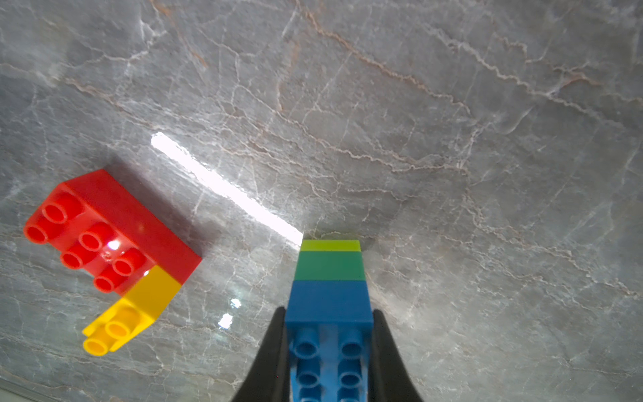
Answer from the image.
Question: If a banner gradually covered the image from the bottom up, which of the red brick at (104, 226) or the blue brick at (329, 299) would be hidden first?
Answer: the blue brick

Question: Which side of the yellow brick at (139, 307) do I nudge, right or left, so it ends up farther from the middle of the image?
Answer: right

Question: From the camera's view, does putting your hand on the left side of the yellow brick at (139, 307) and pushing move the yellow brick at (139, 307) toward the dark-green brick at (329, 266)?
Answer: yes

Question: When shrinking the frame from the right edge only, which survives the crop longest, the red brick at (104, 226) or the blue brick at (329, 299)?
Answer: the red brick

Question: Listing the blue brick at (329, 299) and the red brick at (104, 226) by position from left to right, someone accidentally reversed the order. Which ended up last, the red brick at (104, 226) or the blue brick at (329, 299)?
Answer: the red brick

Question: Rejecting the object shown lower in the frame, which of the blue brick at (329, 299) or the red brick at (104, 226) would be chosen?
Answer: the red brick

